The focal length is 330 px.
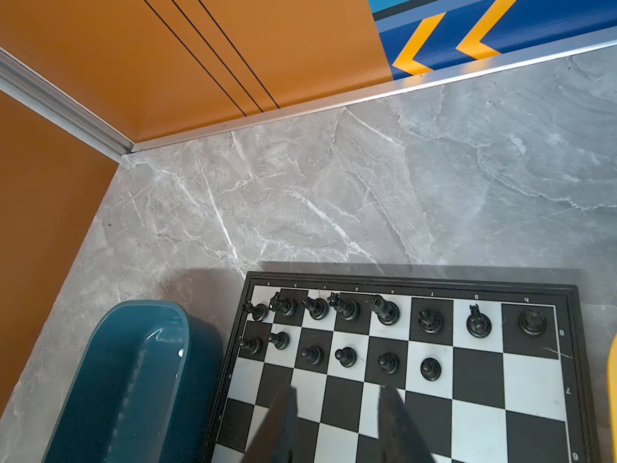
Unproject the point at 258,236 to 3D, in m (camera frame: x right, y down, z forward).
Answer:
(-0.064, 0.005, 0.435)

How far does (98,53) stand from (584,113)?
26.22 inches

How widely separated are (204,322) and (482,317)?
290 mm

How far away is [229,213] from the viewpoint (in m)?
0.48

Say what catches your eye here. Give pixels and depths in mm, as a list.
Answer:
- black men [386, 311]: 264 mm

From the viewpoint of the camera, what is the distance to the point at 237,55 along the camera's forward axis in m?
0.48

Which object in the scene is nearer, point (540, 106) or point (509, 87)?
point (540, 106)

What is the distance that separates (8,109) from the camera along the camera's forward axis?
0.60 metres

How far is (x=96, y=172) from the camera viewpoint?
71.5cm

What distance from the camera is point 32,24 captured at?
51.3cm

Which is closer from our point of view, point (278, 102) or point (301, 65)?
point (301, 65)

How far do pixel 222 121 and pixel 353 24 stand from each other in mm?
323

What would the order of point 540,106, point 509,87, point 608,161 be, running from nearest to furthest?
point 608,161 < point 540,106 < point 509,87

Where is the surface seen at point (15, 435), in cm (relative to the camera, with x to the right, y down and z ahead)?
(-42.0, 27.6, 52.2)

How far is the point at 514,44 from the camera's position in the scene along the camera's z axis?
36.5 cm

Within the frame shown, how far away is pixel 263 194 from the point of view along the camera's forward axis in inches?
18.14

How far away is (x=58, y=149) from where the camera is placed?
0.66m

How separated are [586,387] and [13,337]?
0.78 meters
